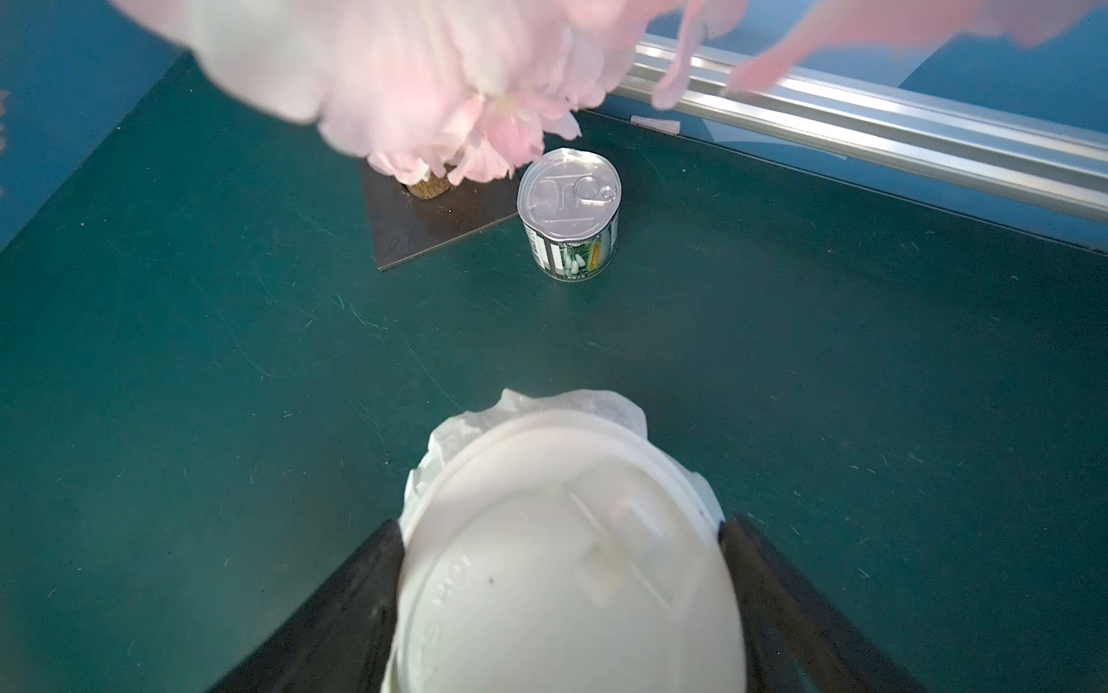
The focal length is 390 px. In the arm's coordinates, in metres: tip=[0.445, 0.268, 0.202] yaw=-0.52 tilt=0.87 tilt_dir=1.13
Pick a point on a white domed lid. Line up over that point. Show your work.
White domed lid: pixel (557, 605)
Going straight down, the gripper lands at: (555, 554)
Error right in the image ≈ 0.002 m
Error up in the image ≈ -0.007 m
Image right, in the arm's axes = (cos(yaw), sin(yaw)) = (cos(-0.52), sin(-0.52)) = (0.868, -0.497)
Image up, in the arm's axes = (-sin(yaw), cos(yaw)) = (0.497, 0.868)
Move = error right · image right + error up · image up = 0.002 · (0.868, -0.497) + (-0.007) · (0.497, 0.868) = (-0.002, -0.007) m
Target = tip + move = (0.445, 0.268) + (-0.002, -0.007) = (0.443, 0.261) m
Distance to move = √((-0.002)² + (-0.007)²) = 0.007 m
Already lined up (within 0.02 m)? 0.007 < 0.02, so yes
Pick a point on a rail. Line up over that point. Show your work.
Rail: pixel (870, 119)
Going straight down, the gripper lands at: (555, 554)
Error right in the image ≈ 0.232 m
Error up in the image ≈ 0.270 m
Image right, in the arm's axes = (cos(yaw), sin(yaw)) = (cos(-0.52), sin(-0.52)) = (0.868, -0.497)
Image up, in the arm's axes = (-sin(yaw), cos(yaw)) = (0.497, 0.868)
Move = error right · image right + error up · image up = 0.232 · (0.868, -0.497) + 0.270 · (0.497, 0.868) = (0.336, 0.119) m
Target = tip + move = (0.445, 0.268) + (0.336, 0.119) = (0.781, 0.387) m
Distance to move = √(0.336² + 0.119²) = 0.356 m
Already lined up (within 0.02 m)? 0.356 ≥ 0.02, so no
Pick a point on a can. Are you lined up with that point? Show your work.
Can: pixel (568, 221)
Going straight down, the gripper lands at: (555, 554)
Error right in the image ≈ -0.003 m
Error up in the image ≈ 0.191 m
Image right, in the arm's axes = (cos(yaw), sin(yaw)) = (cos(-0.52), sin(-0.52)) = (0.868, -0.497)
Image up, in the arm's axes = (-sin(yaw), cos(yaw)) = (0.497, 0.868)
Move = error right · image right + error up · image up = -0.003 · (0.868, -0.497) + 0.191 · (0.497, 0.868) = (0.092, 0.167) m
Target = tip + move = (0.445, 0.268) + (0.092, 0.167) = (0.537, 0.435) m
Distance to move = √(0.092² + 0.167²) = 0.191 m
Lined up (within 0.02 m)? 0.191 ≥ 0.02, so no
